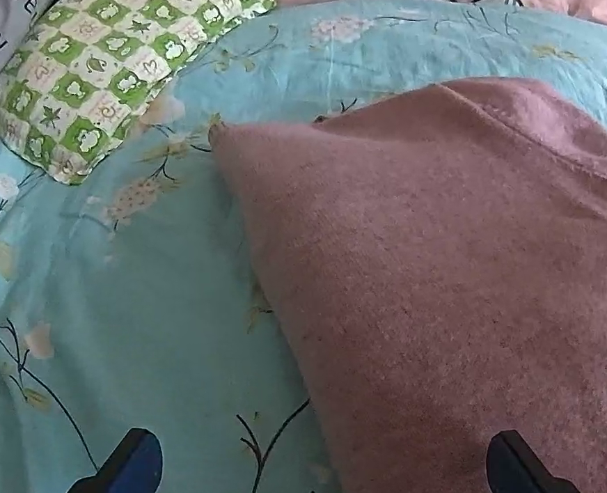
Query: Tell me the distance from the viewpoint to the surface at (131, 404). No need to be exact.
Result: 7 inches.
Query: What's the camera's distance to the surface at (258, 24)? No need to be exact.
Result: 19 inches.
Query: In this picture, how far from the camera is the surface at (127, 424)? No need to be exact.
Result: 7 inches.
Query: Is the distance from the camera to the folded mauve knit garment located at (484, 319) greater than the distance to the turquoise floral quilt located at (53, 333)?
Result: No.
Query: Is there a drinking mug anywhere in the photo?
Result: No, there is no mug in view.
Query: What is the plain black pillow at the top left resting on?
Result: It's green and white checked, resting on bedding.
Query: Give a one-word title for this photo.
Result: Laundry
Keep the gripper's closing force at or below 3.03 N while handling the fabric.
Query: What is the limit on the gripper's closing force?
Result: 3.03 N
